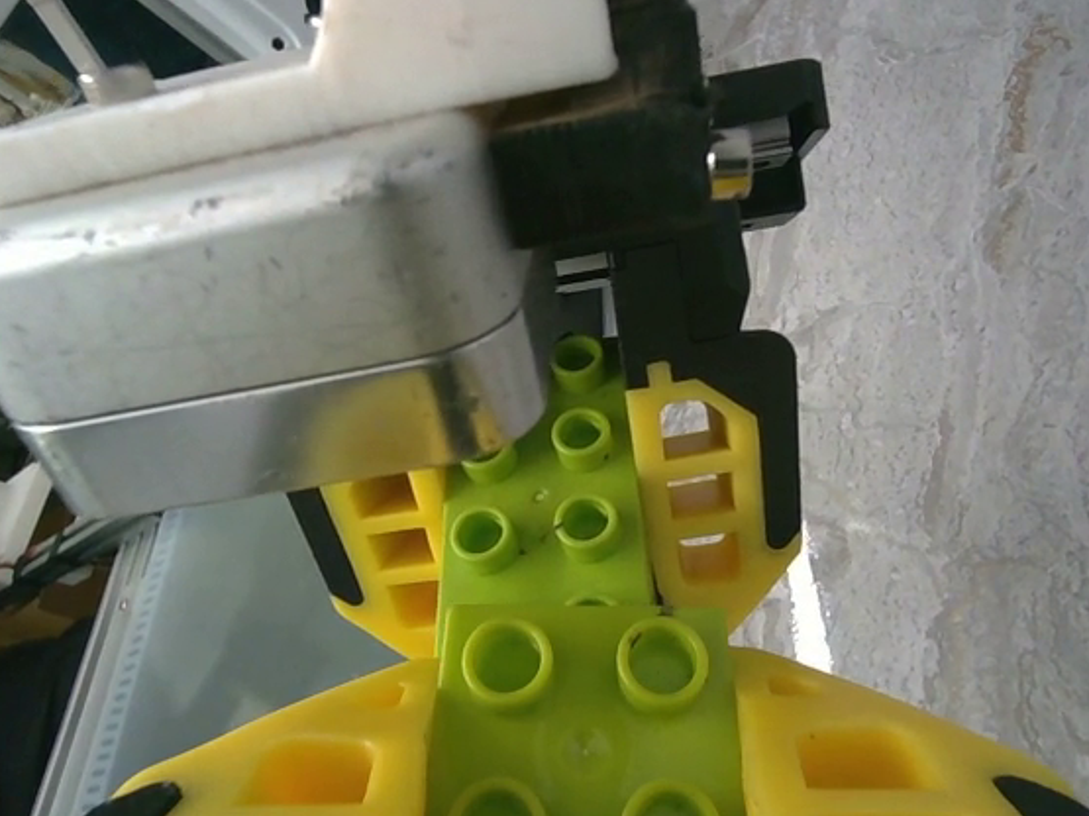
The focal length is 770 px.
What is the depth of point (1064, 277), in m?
0.266
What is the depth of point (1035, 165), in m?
0.292
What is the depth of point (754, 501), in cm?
12.4
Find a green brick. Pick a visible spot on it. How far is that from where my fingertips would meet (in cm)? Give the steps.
Where the fingertips would meet: pixel (582, 695), depth ~ 9.3 cm
Green brick: pixel (552, 742), depth ~ 7.7 cm
Ahead = object depth - fingertip depth = 7.7 - 9.3 = -1.6 cm
Right of the fingertips ~ -0.3 cm
Down from the fingertips ~ -0.1 cm
Total distance = sqrt(ahead**2 + right**2 + down**2) = sqrt((-1.6)**2 + (-0.3)**2 + (-0.1)**2) = 1.6 cm
